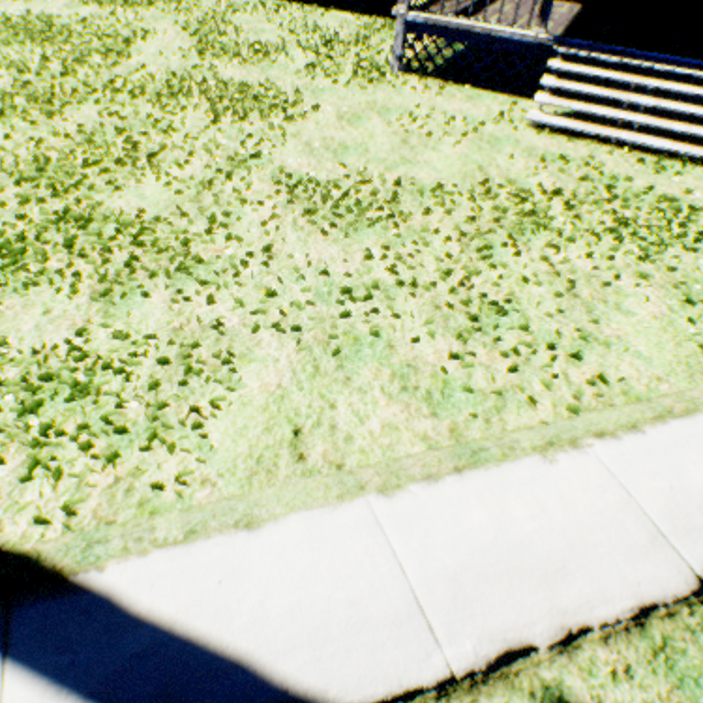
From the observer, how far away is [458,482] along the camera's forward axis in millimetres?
4268

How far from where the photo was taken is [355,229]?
22.6 feet

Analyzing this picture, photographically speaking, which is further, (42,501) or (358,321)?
(358,321)

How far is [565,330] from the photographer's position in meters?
5.90

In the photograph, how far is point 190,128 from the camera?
8.73m

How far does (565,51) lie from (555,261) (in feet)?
17.6

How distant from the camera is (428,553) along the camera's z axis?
151 inches

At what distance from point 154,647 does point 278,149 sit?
6914 mm

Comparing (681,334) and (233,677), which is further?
(681,334)

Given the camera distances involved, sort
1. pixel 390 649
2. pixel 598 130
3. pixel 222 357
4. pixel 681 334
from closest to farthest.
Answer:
pixel 390 649 < pixel 222 357 < pixel 681 334 < pixel 598 130

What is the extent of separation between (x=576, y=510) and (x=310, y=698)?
2152 millimetres

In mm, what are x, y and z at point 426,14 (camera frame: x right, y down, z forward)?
(1350, -6234, 10982)

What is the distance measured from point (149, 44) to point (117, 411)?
10.3 meters

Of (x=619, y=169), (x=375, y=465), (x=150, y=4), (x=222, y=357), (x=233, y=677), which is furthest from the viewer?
(x=150, y=4)

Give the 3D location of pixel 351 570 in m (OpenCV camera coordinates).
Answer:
(-0.01, 1.32, 3.67)

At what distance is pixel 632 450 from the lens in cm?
469

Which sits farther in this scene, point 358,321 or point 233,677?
point 358,321

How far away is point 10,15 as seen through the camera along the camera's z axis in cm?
1250

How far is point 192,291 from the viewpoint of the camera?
5.72 m

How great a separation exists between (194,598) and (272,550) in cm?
54

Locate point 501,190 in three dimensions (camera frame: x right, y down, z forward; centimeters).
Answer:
(197, -216, 812)

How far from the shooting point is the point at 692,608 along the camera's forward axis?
149 inches

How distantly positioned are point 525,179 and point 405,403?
4.94 m
